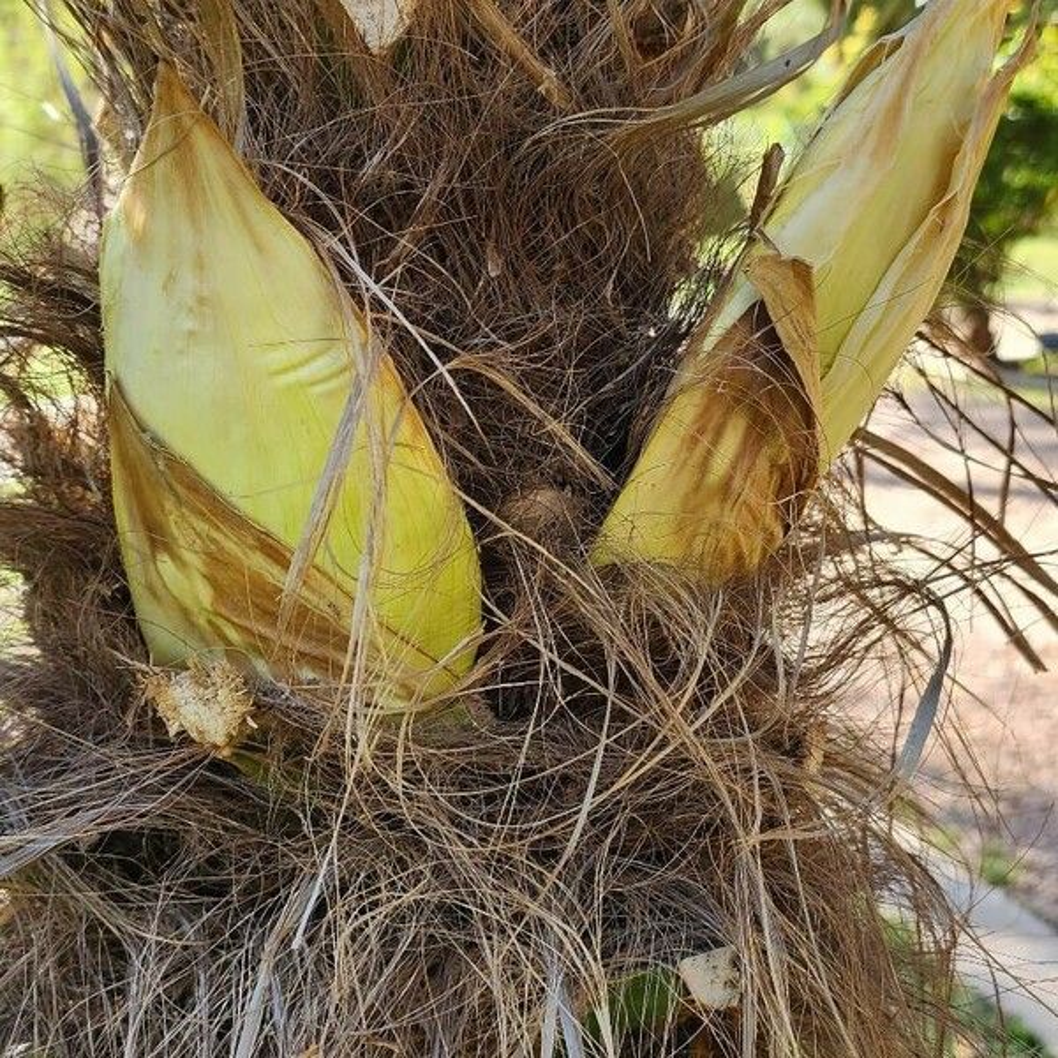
Q1. What depth does the camera see the yellow-green bract located at [265, 439] at? Reply in plain English.
A1. About 73.8 cm from the camera.

Q2. How long is the yellow-green bract located at [265, 439] in actual size? Reply in plain English.
A2. Roughly 24.0 cm at its longest.

Q3. Set the gripper width for the yellow-green bract located at [265, 439]: how wide is it? Reply in plain English.
A3. Just about 11.1 cm.

